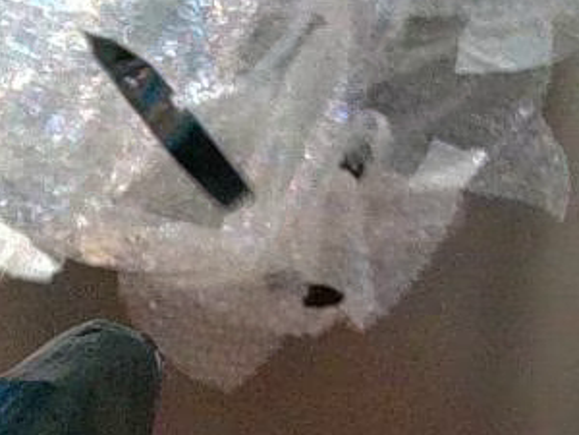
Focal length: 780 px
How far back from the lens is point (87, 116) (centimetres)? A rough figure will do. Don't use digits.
thirty-two centimetres
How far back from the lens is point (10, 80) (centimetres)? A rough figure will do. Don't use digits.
thirty-two centimetres
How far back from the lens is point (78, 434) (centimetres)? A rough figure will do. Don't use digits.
eight centimetres
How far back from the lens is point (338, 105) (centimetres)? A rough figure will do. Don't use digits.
thirty-four centimetres
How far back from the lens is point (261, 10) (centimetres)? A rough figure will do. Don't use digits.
thirty-one centimetres
